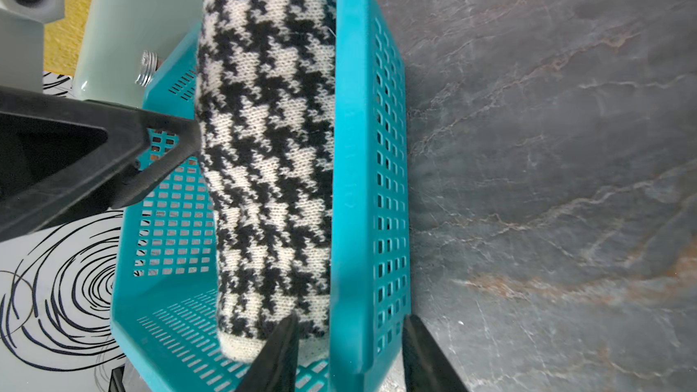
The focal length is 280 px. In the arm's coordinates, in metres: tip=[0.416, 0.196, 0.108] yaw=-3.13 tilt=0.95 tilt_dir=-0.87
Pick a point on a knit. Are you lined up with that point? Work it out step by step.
Knit: pixel (266, 79)
Going straight down, the gripper lands at: (355, 328)
Gap right in the image ≈ -0.064 m
Gap up in the image ≈ 0.111 m
Image right, in the arm's axes = (cos(yaw), sin(yaw)) = (cos(-3.13), sin(-3.13)) = (-1.000, -0.012)
Image up, in the arm's axes = (-sin(yaw), cos(yaw)) = (0.012, -1.000)
Move = gap right × image right + gap up × image up = -0.064 × (-1.000, -0.012) + 0.111 × (0.012, -1.000) = (0.065, -0.110) m
Target = tip + move = (0.416, 0.196) + (0.065, -0.110) = (0.481, 0.086) m
Distance to move = √(0.065² + (-0.110)²) = 0.128 m
Lined up (within 0.02 m)? 0.128 ≥ 0.02, so no
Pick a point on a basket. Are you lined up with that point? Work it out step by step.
Basket: pixel (164, 284)
Going straight down, the gripper lands at: (355, 328)
Gap right in the image ≈ -0.270 m
Gap up in the image ≈ -0.017 m (measured parallel to the ground, though from here the point appears above the landing spot)
Image right, in the arm's axes = (cos(yaw), sin(yaw)) = (cos(-3.13), sin(-3.13)) = (-1.000, -0.012)
Image up, in the arm's axes = (-sin(yaw), cos(yaw)) = (0.012, -1.000)
Move = gap right × image right + gap up × image up = -0.270 × (-1.000, -0.012) + (-0.017) × (0.012, -1.000) = (0.270, 0.020) m
Target = tip + move = (0.416, 0.196) + (0.270, 0.020) = (0.686, 0.216) m
Distance to move = √(0.270² + 0.020²) = 0.271 m
Lined up (within 0.02 m)? 0.271 ≥ 0.02, so no
